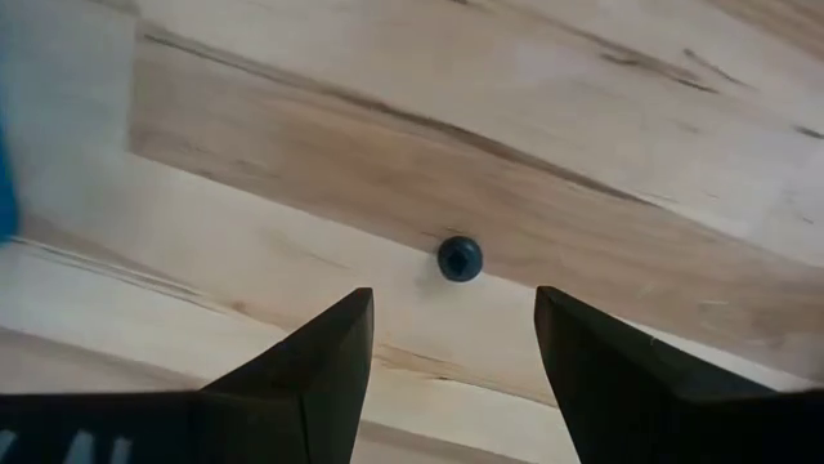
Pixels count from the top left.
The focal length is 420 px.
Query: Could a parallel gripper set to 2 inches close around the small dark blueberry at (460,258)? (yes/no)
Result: yes
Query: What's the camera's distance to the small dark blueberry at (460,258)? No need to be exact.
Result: 6 inches.
